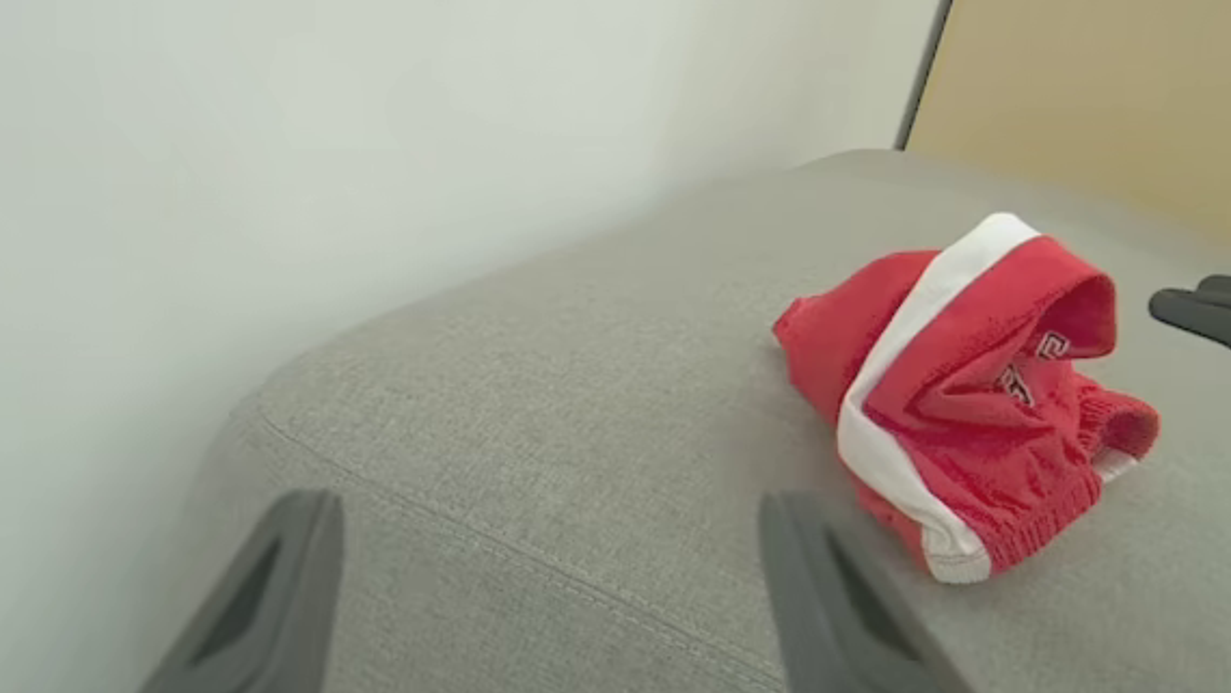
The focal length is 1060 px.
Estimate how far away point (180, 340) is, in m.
0.569
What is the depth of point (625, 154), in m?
0.949
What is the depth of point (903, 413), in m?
0.373
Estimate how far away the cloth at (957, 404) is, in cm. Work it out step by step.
Physical size ≈ 10.9 cm
Edges: (844, 465), (1113, 321)
Size in the image = √((1113 - 844)² + (465 - 321)²) = 305 px
Distance = focal length · physical size / size in the image = 1060 · 10.9 / 305 = 37.9 cm
